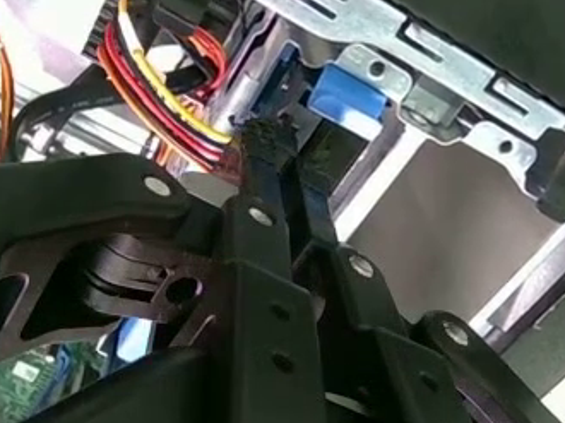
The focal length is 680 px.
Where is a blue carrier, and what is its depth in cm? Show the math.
Location: (351, 100)
Opposite edges: (314, 83), (383, 119)
Span in pixels = √((383 − 314)² + (119 − 83)²) = 78 px
Physical span ≈ 1.7 cm
Distance = focal length × physical span ÷ span in pixels = 680 × 1.7 ÷ 78 = 14.8 cm
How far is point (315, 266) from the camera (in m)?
0.128
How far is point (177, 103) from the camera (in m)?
0.156
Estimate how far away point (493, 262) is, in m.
0.200
